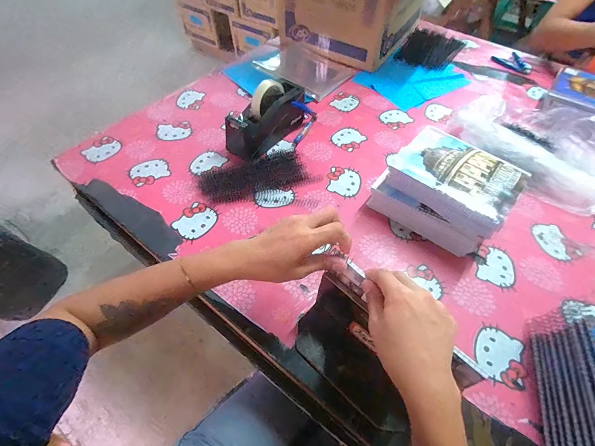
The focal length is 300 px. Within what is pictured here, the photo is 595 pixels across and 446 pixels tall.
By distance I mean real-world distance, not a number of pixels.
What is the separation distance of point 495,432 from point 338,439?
0.681ft

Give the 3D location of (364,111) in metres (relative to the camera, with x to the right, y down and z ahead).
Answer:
(0.180, -0.299, 0.810)

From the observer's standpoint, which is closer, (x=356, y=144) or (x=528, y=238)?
(x=528, y=238)

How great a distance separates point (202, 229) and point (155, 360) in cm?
95.3

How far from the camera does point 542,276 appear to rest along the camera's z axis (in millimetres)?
532

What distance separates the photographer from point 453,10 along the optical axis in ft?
7.020

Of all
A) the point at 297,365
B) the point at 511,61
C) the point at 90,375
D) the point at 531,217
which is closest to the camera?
the point at 297,365

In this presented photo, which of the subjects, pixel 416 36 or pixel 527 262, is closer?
pixel 527 262

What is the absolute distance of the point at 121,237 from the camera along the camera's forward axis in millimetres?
561

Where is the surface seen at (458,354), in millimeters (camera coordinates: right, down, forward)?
(167, 136, 312)

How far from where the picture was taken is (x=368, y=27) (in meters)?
0.830

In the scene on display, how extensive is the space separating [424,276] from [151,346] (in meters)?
1.176

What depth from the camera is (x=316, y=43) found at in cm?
94.8

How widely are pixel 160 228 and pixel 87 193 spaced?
196 millimetres

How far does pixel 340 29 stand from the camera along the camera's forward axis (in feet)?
2.888

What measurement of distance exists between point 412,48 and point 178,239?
0.977 meters

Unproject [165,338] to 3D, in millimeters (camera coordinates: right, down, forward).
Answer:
(-549, 481, 1262)

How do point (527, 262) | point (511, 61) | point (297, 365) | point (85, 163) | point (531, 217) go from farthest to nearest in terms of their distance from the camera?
point (511, 61) > point (85, 163) > point (531, 217) > point (527, 262) > point (297, 365)

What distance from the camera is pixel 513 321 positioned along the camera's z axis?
0.485m

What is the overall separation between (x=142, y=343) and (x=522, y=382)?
4.231ft

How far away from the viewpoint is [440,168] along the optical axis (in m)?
0.529

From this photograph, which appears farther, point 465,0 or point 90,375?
point 465,0

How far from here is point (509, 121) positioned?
764 millimetres
